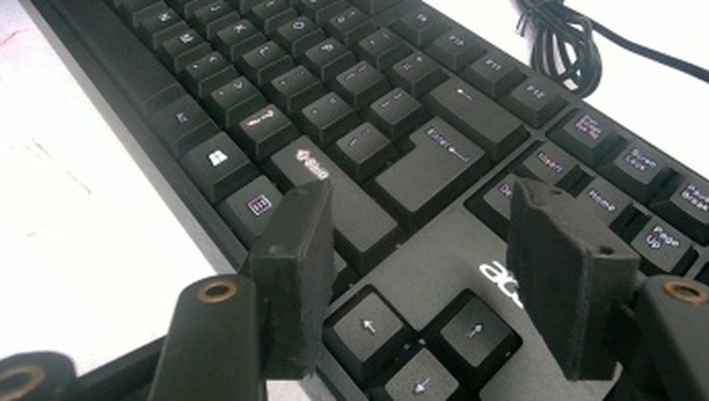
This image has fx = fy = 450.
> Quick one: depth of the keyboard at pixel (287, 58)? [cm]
Approx. 17 centimeters
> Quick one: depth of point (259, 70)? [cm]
Approx. 17 centimeters
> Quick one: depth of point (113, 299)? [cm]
Approx. 14 centimeters
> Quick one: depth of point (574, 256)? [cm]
Approx. 7 centimeters
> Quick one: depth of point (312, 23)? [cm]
Approx. 18 centimeters
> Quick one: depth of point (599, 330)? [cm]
Approx. 7 centimeters
